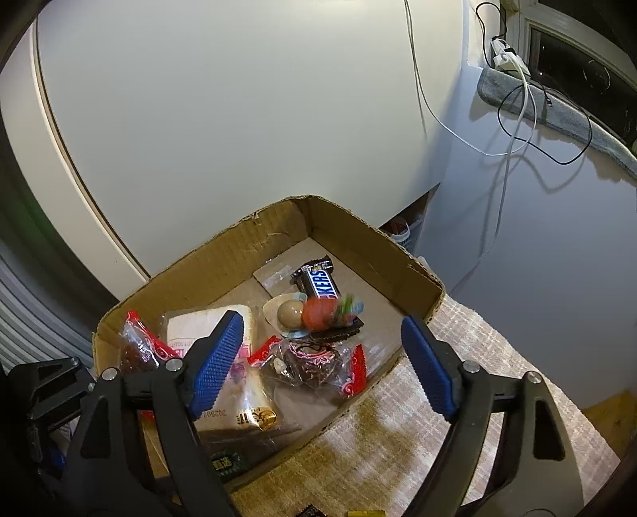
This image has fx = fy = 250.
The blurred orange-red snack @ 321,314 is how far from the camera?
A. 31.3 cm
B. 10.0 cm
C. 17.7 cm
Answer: C
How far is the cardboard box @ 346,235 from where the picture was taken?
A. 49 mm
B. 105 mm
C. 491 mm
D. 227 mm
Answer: D
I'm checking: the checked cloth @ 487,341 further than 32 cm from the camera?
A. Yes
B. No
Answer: B
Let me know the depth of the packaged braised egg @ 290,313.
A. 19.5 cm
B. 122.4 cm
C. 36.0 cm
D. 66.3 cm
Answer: A
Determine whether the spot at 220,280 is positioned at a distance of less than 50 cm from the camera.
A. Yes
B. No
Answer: A
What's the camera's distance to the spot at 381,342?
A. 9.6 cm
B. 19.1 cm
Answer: B
